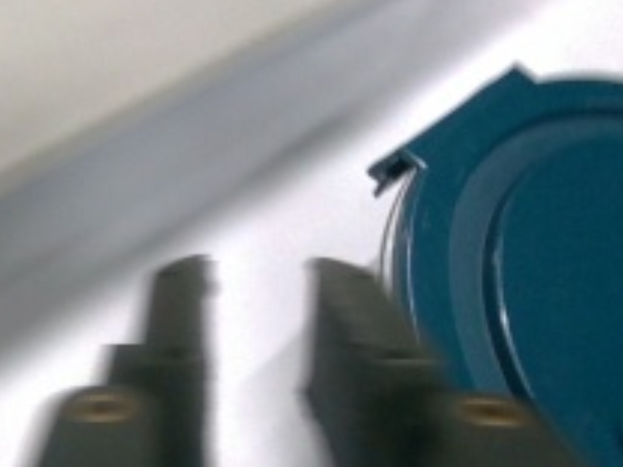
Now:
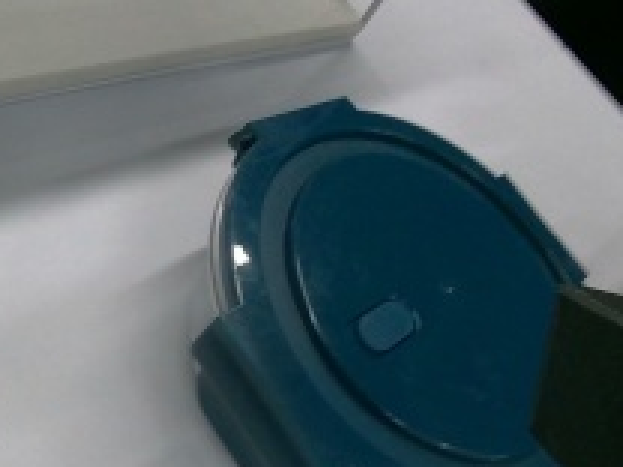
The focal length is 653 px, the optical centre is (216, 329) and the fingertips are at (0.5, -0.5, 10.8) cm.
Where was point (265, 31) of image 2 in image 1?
out of view
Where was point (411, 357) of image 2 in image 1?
out of view
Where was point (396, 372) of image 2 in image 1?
out of view
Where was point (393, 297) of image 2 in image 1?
out of view
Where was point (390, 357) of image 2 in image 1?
out of view
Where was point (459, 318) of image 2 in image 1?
out of view
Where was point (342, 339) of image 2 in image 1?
[608, 460]
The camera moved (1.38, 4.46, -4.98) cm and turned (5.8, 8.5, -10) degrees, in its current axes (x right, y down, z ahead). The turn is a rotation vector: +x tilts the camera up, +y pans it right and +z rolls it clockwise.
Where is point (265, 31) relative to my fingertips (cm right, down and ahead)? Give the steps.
Match in image 1: out of view, so can't triangulate
Estimated depth ≈ 32.1 cm
Right of the camera ≈ 2.4 cm
Down from the camera ≈ -14.8 cm
Offset = (right, down, depth) − fingertips = (2.4, -14.8, 32.1) − (0.5, -0.5, 10.8) = (1.9, -14.3, 21.3) cm
Between the fingers? no
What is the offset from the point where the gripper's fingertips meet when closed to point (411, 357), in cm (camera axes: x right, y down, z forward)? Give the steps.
Match in image 1: out of view, so can't triangulate
Estimated depth ≈ 18.3 cm
Right of the camera = (x − centre x) × depth / focal length = (411 − 216) × 18.3 / 653 = 5.5 cm
Down from the camera = (y − centre y) × depth / focal length = (357 − 329) × 18.3 / 653 = 0.8 cm
Offset = (right, down, depth) − fingertips = (5.5, 0.8, 18.3) − (0.5, -0.5, 10.8) = (5.0, 1.3, 7.5) cm
Between the fingers? no
